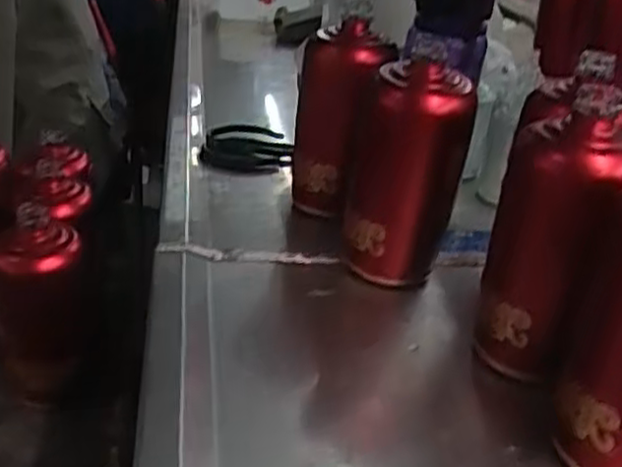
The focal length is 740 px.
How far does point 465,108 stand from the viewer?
1.812 ft

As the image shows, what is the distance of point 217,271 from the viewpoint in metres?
0.591

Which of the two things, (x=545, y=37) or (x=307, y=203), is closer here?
(x=307, y=203)

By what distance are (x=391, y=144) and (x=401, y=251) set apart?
0.283 ft

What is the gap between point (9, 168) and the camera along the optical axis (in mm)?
768

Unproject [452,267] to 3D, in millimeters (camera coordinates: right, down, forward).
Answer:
(120, 29, 633)

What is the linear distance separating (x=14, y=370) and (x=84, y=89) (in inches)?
21.65

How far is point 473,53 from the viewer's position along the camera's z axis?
0.671 m

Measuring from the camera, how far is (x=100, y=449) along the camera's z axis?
0.619m

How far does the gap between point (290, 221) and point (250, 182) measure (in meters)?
0.067

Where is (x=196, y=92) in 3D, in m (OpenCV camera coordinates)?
(-0.179, -0.220, 1.143)

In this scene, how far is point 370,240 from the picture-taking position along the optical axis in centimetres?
57.4

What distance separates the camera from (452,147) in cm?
56.0

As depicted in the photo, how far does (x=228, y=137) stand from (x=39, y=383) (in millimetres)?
358

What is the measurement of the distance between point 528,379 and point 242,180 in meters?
0.379

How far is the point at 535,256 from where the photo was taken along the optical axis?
47.1 centimetres

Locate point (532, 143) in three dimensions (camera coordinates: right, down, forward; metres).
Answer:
(0.140, -0.057, 0.473)

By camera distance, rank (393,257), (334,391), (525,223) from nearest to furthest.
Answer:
(525,223) < (334,391) < (393,257)

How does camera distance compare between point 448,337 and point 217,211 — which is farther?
point 217,211

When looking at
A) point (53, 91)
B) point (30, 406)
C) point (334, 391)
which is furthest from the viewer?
point (53, 91)

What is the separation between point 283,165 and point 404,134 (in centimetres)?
29.2

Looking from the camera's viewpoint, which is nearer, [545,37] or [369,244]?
[369,244]

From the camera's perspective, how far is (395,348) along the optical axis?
52.3 centimetres
